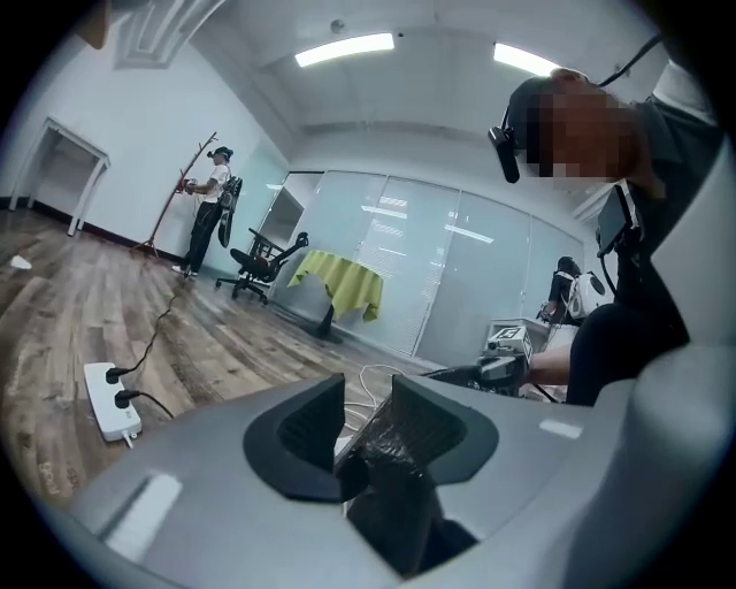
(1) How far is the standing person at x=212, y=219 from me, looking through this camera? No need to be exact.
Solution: 1.5 meters.
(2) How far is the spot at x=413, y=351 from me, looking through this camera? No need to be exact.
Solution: 2.0 meters.
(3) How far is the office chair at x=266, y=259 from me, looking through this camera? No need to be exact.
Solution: 2.0 meters.
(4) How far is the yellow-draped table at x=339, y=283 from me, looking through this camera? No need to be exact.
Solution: 1.4 meters.
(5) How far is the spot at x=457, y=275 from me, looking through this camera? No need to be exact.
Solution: 2.0 meters.
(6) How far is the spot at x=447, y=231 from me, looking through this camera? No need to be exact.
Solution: 2.1 meters.
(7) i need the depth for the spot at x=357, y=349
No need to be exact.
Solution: 1.6 meters.
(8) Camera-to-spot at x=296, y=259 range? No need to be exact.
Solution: 2.5 meters.
